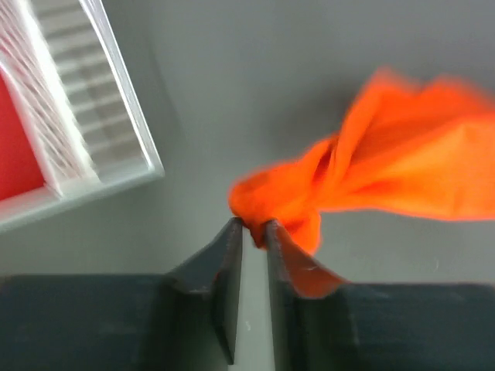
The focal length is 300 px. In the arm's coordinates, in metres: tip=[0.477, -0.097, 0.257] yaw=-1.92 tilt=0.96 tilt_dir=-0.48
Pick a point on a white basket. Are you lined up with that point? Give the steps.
White basket: at (63, 66)
Spot straight below the gripper: (223, 215)
Gap right in the picture ≈ -0.179 m
Gap up in the picture ≈ 0.166 m
Picture right, in the arm's axes = (cos(yaw), sin(yaw)) = (cos(-1.92), sin(-1.92)) = (-0.342, -0.940)
Picture up, in the arm's axes = (-sin(yaw), cos(yaw)) = (0.940, -0.342)
Move = gap right × picture right + gap up × picture up = -0.179 × (-0.342, -0.940) + 0.166 × (0.940, -0.342) = (0.217, 0.111) m
Goal = tip + move = (0.477, -0.097) + (0.217, 0.111) = (0.694, 0.014) m
Distance to move = √(0.217² + 0.111²) = 0.244 m
Lined up (within 0.02 m)? 0.244 ≥ 0.02, so no
